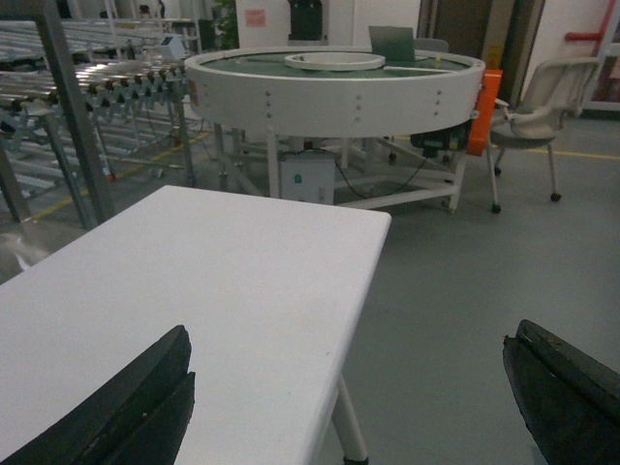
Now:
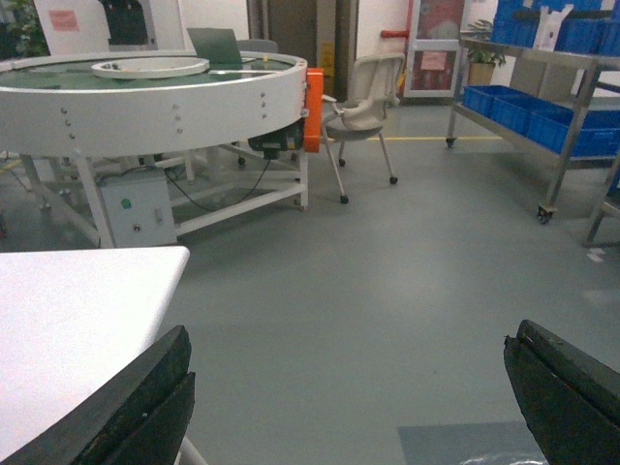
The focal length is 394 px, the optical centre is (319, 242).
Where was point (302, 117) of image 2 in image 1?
[471, 119]
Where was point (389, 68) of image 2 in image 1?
[579, 74]
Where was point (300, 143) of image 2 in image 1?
[463, 145]
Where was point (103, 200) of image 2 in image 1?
[280, 173]
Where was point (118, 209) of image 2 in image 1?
[290, 183]
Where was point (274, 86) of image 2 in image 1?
[451, 85]
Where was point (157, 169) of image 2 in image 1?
[327, 152]
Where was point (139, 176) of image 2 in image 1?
[312, 157]
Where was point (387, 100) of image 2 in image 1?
[567, 109]
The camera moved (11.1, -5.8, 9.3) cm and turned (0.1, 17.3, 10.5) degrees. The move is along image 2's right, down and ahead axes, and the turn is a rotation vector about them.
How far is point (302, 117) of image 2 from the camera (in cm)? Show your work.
Match in image 1: (471, 119)
Lens distortion: small
Without the rotation = (471, 119) rotated by (-0.1, -17.3, -10.5) degrees = (323, 113)
Parallax in x = 323 - 302 = 21 px
Pixels from centre = 323 - 319 = 4 px
Depth = (focal length * move right - pixels from centre * move ahead) / parallax = (394 * 11.1 - 4 * 9.3) / 21 = (4373.4 - 37.2) / 21 = 4336.2 / 21 = 206.5 cm
